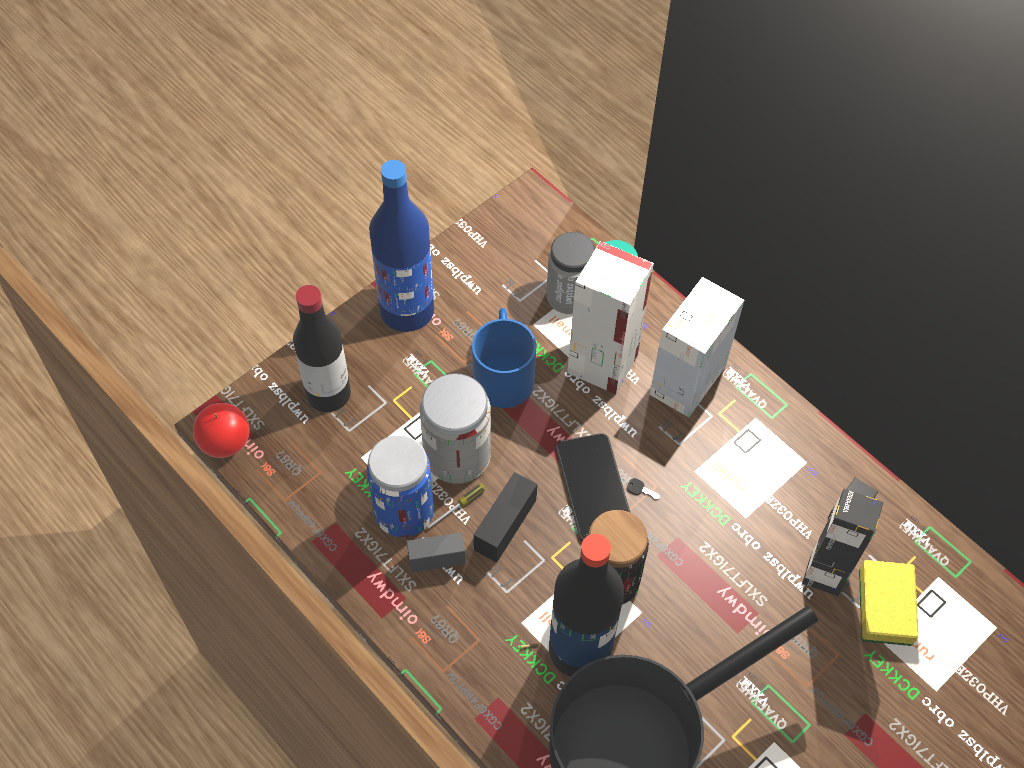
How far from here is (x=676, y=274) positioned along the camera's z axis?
248.6 cm

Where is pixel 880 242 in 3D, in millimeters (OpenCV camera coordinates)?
(533, -205, 1985)

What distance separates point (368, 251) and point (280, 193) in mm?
243

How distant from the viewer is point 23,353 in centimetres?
267.3

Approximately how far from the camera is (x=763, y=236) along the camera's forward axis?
7.225ft

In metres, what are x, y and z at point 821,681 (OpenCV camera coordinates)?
(0.370, 0.356, 1.640)

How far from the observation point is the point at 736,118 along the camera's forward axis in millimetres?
2069

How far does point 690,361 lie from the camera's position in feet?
5.626

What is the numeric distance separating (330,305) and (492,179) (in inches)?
17.95

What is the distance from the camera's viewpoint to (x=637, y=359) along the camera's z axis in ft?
6.124

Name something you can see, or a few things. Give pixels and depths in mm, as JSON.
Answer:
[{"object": "box", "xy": [695, 346], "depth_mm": 1687}]

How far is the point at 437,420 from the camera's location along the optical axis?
1.651m

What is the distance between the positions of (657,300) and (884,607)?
1.730 feet

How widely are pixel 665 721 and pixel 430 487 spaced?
39.3 cm

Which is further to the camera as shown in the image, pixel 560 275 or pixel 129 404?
pixel 560 275

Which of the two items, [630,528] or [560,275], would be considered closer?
[630,528]

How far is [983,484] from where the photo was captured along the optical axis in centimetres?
215.1
